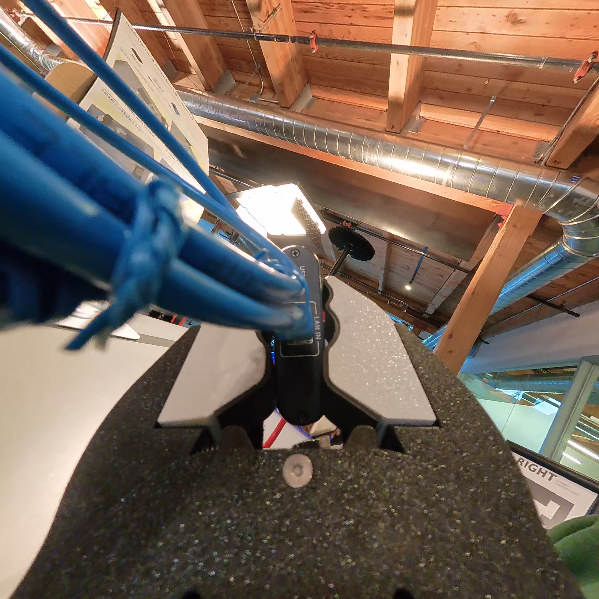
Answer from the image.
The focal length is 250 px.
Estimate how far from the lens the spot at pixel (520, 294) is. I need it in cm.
The depth is 256 centimeters.
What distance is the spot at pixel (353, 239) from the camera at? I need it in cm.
Roughly 189 centimeters from the viewpoint.
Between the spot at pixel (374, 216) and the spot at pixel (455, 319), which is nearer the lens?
The closer one is the spot at pixel (455, 319).
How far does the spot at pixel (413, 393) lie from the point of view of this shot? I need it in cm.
7 centimeters.
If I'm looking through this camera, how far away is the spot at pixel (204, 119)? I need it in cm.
Around 333 centimeters.
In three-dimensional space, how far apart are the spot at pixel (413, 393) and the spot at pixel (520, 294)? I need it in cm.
The distance is about 334 centimeters.
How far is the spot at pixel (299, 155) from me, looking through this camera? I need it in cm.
Depth: 299 centimeters.
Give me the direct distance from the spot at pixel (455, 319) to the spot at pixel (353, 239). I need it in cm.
About 96 centimeters apart.
